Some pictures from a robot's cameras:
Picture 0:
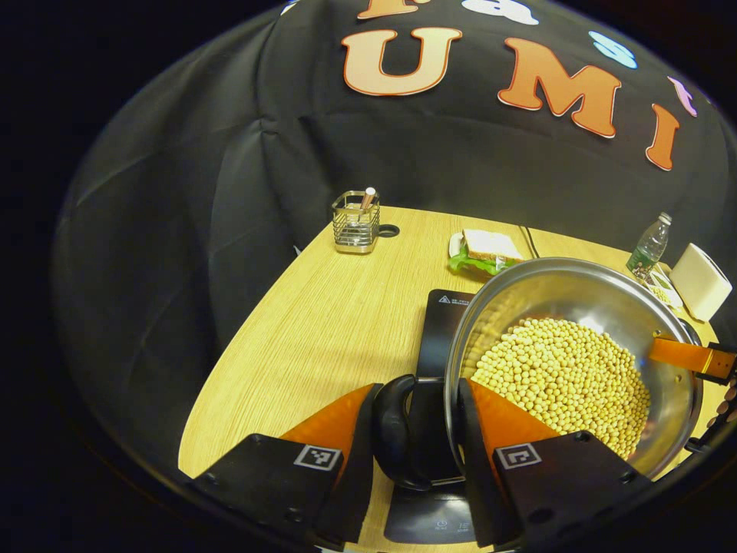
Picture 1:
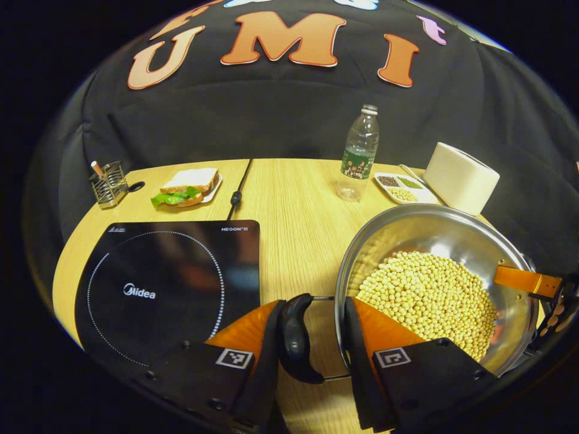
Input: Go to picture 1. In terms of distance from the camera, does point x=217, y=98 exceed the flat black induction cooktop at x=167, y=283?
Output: yes
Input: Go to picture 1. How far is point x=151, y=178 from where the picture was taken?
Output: 49.1 centimeters
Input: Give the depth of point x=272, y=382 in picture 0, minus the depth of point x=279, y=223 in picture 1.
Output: -7.5 centimeters
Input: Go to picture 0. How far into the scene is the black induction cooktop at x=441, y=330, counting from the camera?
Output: 26.5 centimeters
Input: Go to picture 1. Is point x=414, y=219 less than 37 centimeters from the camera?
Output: yes
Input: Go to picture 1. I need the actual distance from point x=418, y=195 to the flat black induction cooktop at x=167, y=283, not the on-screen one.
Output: 52.5 centimeters
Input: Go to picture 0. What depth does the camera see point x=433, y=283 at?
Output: 39.2 centimeters
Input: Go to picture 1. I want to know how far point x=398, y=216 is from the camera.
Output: 19.7 centimeters
